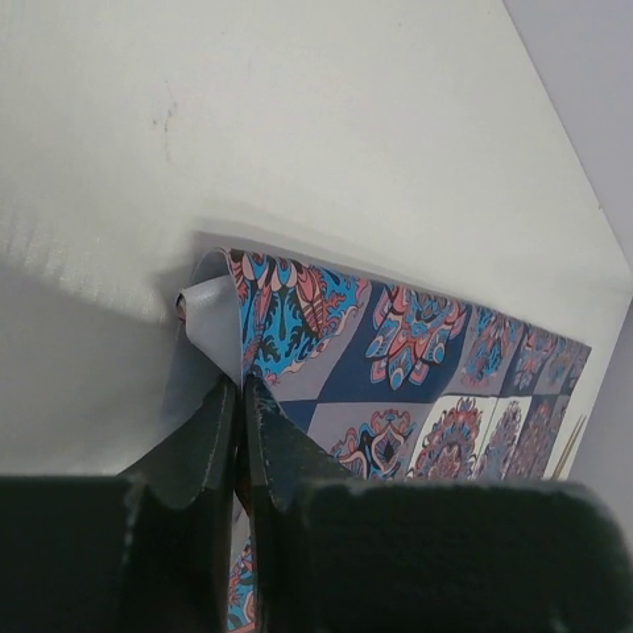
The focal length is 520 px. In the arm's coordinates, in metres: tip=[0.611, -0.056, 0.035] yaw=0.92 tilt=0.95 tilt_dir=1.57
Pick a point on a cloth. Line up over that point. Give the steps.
Cloth: at (414, 383)
Going straight down, the gripper lands at: (221, 376)
Error right in the picture ≈ 0.109 m
Error up in the picture ≈ -0.040 m
Picture right, in the arm's axes = (cos(yaw), sin(yaw)) = (cos(0.92), sin(0.92)) = (0.606, 0.796)
Picture up, in the arm's axes = (-sin(yaw), cos(yaw)) = (-0.796, 0.606)
Move = error right · picture right + error up · picture up = 0.109 · (0.606, 0.796) + (-0.040) · (-0.796, 0.606) = (0.098, 0.063) m
New position = tip + move = (0.611, -0.056) + (0.098, 0.063) = (0.709, 0.007) m
Distance to move = √(0.098² + 0.063²) = 0.117 m
Lined up before the move (within 0.02 m)? 0.117 ≥ 0.02, so no
